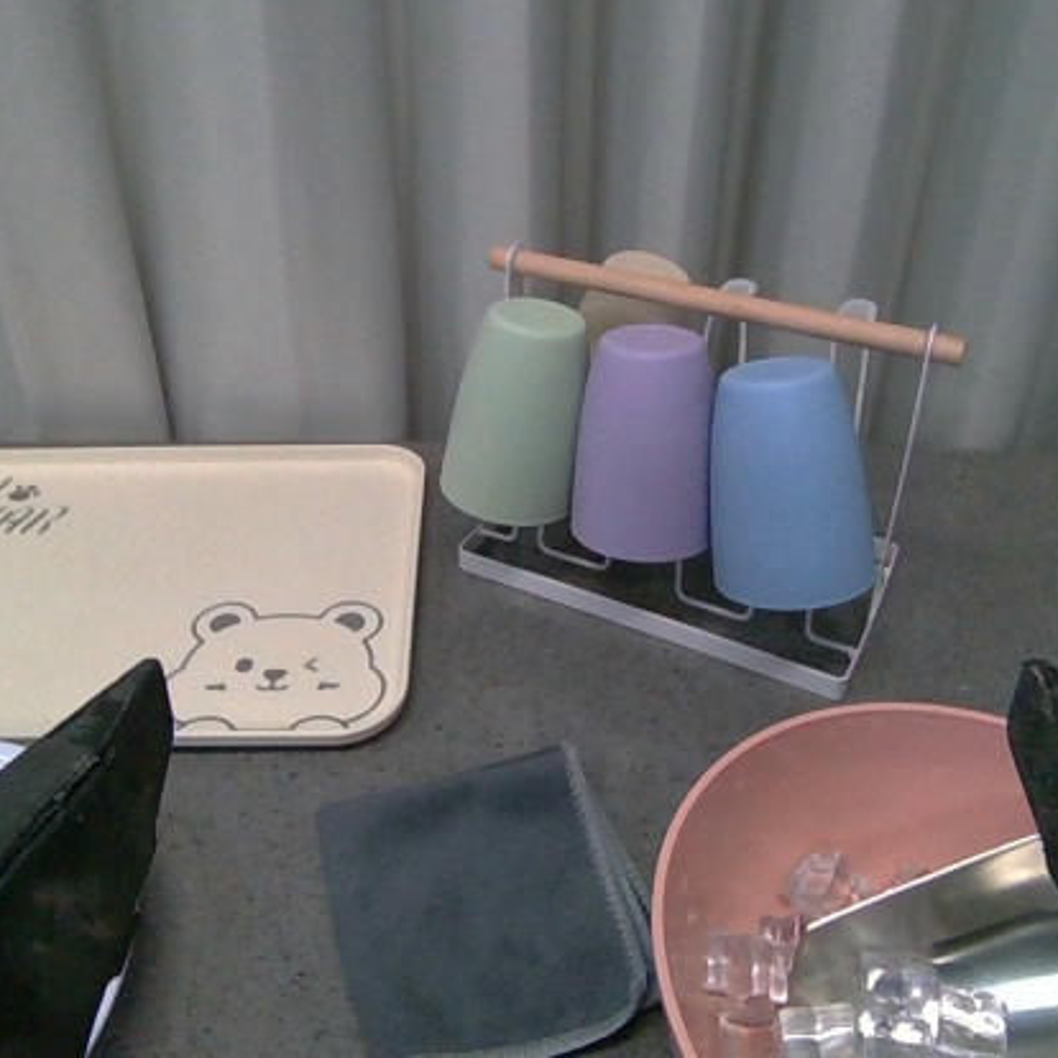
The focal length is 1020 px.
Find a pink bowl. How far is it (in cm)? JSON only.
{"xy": [900, 788], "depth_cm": 38.6}
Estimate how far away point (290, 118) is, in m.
0.626
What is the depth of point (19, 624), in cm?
57.8
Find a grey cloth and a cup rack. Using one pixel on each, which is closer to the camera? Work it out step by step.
Grey cloth: pixel (486, 890), depth ≈ 41.8 cm
Cup rack: pixel (808, 650), depth ≈ 54.5 cm
Compare the depths: 41.8 < 54.5
Answer: grey cloth
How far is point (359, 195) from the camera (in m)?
0.670
